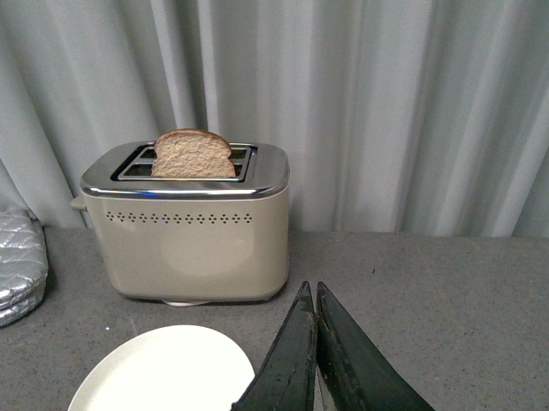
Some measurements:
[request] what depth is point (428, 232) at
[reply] 0.670 m
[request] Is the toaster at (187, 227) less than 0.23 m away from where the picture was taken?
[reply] no
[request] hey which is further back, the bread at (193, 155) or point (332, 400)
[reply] the bread at (193, 155)
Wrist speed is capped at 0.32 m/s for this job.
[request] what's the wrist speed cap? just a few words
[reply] 0.32 m/s
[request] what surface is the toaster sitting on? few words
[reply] flat, speckled dark grey surface
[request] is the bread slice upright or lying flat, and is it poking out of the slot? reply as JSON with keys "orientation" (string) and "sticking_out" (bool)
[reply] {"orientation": "upright", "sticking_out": true}
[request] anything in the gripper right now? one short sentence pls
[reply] The gripper isn't holding anything.
